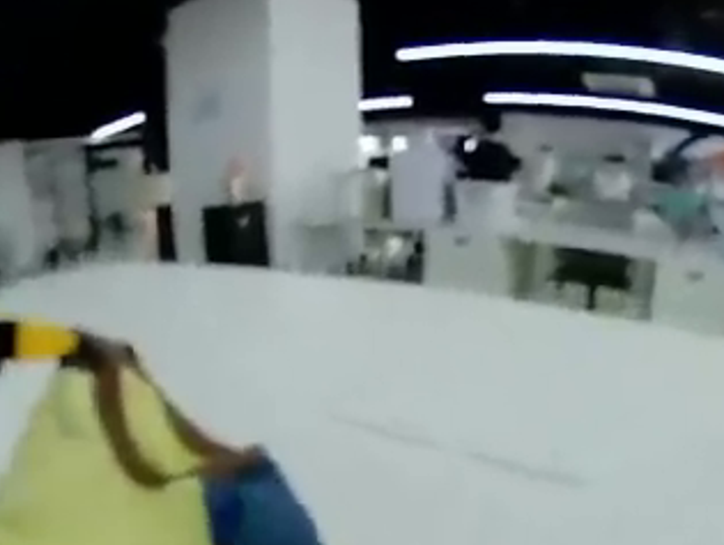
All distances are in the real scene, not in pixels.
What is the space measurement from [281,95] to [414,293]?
2212mm

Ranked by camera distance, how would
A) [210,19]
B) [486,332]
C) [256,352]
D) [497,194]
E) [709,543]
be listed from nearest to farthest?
[709,543], [256,352], [486,332], [497,194], [210,19]

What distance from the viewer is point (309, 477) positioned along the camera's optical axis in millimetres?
411

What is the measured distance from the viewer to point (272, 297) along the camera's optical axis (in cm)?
107.4

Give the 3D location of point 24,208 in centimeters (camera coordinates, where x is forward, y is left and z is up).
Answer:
(491.7, 413.3, 101.2)

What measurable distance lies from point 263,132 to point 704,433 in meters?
2.795

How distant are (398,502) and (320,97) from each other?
123.80 inches

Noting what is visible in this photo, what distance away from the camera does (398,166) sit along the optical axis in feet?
8.455

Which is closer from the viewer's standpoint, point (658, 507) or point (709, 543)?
point (709, 543)

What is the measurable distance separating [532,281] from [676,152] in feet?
14.080

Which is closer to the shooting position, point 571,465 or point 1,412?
point 571,465

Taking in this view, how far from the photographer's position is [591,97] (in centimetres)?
551.2

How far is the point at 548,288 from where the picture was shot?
10.243 ft

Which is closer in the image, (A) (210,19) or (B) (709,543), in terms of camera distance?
(B) (709,543)

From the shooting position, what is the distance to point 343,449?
1.503 ft

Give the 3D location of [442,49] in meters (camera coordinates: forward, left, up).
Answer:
(4.718, -0.860, 2.410)

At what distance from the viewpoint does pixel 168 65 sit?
3.128m

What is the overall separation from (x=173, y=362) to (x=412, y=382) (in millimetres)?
367

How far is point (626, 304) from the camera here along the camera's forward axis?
110.54 inches

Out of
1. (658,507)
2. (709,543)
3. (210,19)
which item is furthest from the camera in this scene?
(210,19)

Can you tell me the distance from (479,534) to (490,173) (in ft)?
14.011

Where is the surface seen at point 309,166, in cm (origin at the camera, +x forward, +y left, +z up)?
(311.6, 33.7, 70.3)

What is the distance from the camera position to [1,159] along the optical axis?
181.21 inches
